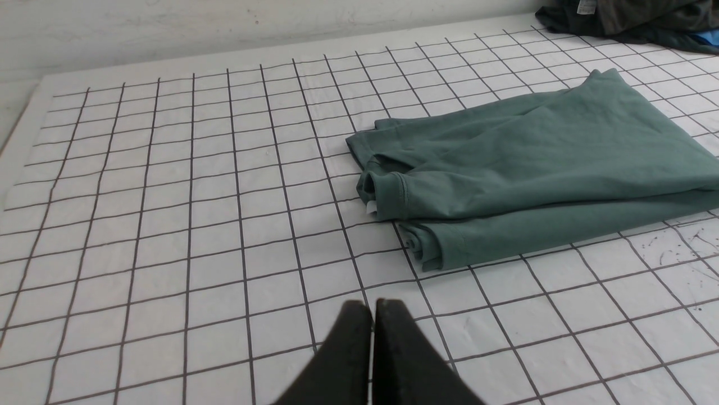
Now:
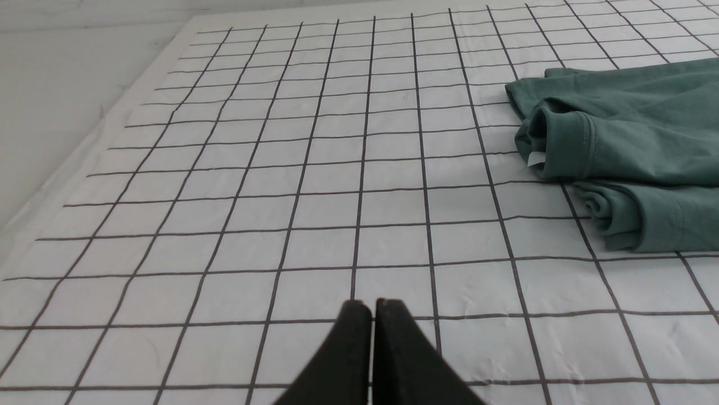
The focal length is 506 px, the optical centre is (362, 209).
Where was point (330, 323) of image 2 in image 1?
[235, 364]
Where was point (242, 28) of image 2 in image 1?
[100, 89]
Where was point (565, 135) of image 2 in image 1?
[387, 193]
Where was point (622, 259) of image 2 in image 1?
[434, 276]
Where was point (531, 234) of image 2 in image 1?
[374, 267]
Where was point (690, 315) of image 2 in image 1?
[476, 310]
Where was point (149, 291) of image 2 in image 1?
[76, 368]
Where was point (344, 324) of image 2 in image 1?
on the gripper
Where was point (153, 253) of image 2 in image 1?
[69, 334]
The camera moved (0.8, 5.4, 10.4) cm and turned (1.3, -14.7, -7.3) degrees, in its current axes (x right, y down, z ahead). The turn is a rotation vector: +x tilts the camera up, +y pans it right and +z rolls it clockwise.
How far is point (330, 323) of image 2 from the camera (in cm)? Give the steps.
Same point in image 1: (235, 364)
Lens distortion: small
Corrected for the turn = (235, 364) rotated by (-1.3, 14.7, 7.3) degrees = (348, 362)
Parallax in y = 362 - 323 = 39 px
Pixels from centre = 362 - 209 = 153 px
Depth = (focal length × move down - pixels from centre × move ahead) / parallax = (506 × 5.4 - 153 × 10.4) / 39 = (2732.4 - 1591.2) / 39 = 1141.2 / 39 = 29.3 cm
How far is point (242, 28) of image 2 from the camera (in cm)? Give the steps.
Same point in image 1: (100, 89)
Lens distortion: small
Corrected for the turn = (100, 89) rotated by (-1.3, 14.7, 7.3) degrees = (263, 89)
Parallax in y = 89 - 28 = 61 px
Pixels from centre = 89 - 209 = -120 px
Depth = (focal length × move down - pixels from centre × move ahead) / parallax = (506 × 5.4 - (-120) × 10.4) / 61 = (2732.4 - (-1248)) / 61 = 3980.4 / 61 = 65.3 cm
